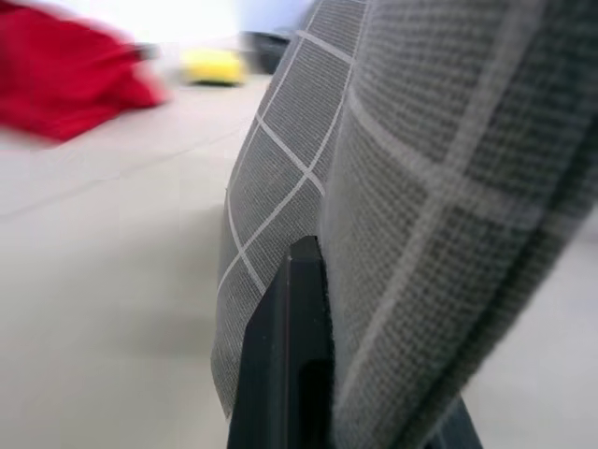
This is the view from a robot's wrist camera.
Can you tell how far the point at (251, 342) is from the camera, in cm? Use a full sentence.
=> The camera depth at the point at (251, 342) is 6.5 cm.
the point at (300, 177) further from lens than the point at (328, 375)
=> yes
Depth to the point at (564, 125), please. Measure in cm. Use a full sentence.
=> The distance from the camera to the point at (564, 125) is 4.3 cm.
So how far is the point at (237, 256) from the point at (328, 375), in cm? Use a full sentence.
=> The segment joining the point at (237, 256) and the point at (328, 375) has a length of 6.3 cm.
Give me the range from the camera to the point at (281, 268). Measure in cm. Use a full sentence.
=> Judging by eye, the point at (281, 268) is 7.2 cm from the camera.
